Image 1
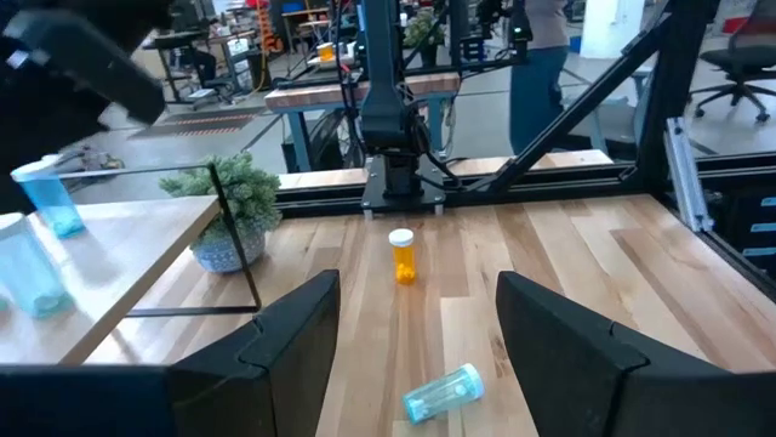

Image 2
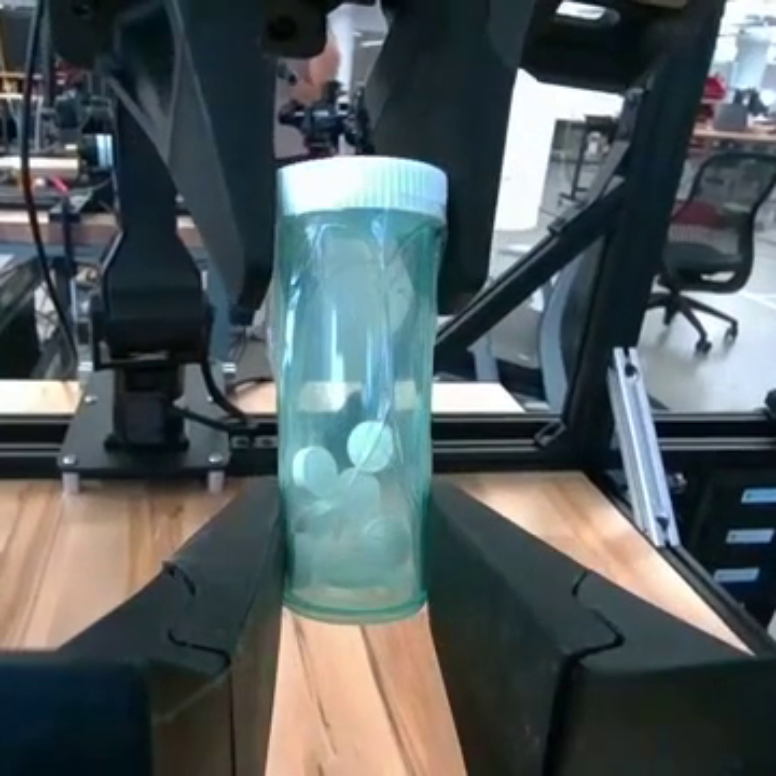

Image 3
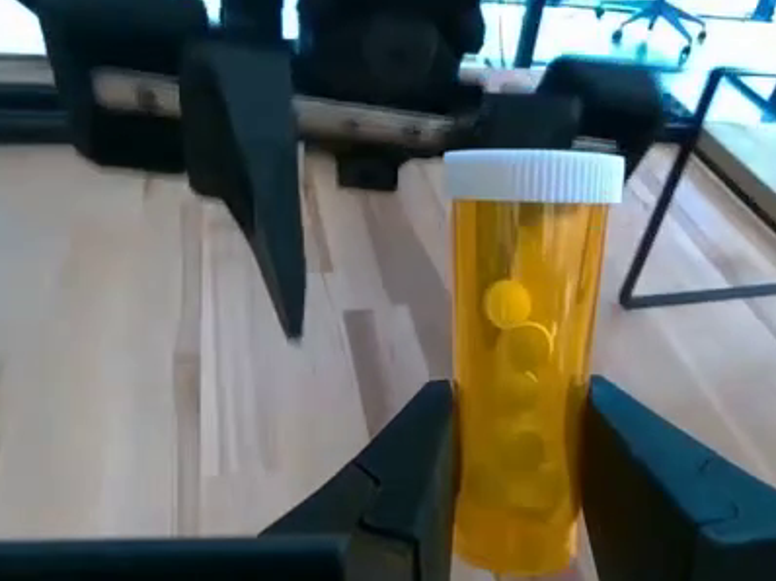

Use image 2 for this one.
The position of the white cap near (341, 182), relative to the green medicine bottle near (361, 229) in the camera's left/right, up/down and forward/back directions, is 0.3 cm to the left, 0.6 cm up and 0.1 cm back.
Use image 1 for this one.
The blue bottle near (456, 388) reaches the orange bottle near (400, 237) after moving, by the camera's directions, 4.2 cm to the left, 11.7 cm up and 12.1 cm forward.
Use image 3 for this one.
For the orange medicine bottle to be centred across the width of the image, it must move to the left.
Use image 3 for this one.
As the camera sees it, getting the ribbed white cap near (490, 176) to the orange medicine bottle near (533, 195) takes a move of 0.6 cm to the right, 0.3 cm down and 0.1 cm back.
